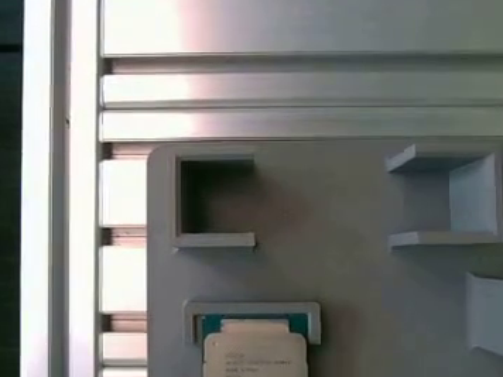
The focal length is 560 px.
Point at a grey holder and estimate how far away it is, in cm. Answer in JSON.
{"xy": [451, 181], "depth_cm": 24.4}
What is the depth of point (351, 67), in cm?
25.9
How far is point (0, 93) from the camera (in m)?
1.127
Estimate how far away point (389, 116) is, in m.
0.257
